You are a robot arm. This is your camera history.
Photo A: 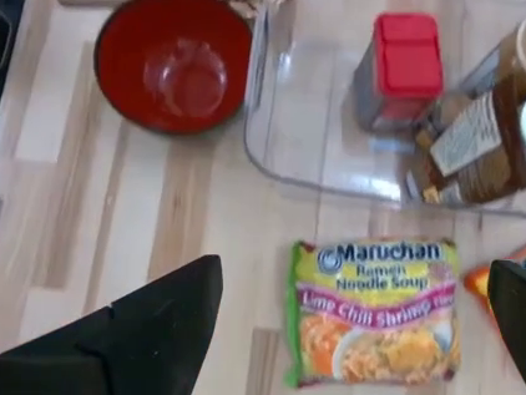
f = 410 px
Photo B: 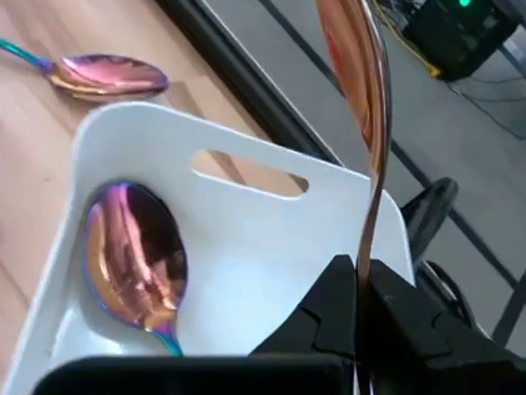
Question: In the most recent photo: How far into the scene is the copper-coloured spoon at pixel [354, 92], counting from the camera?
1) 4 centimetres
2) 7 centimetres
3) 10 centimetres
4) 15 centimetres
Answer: 3

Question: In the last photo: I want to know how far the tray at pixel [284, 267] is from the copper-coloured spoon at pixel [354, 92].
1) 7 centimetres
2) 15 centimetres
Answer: 2

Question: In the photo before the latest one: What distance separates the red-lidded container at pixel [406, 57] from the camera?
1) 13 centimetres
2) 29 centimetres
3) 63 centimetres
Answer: 2

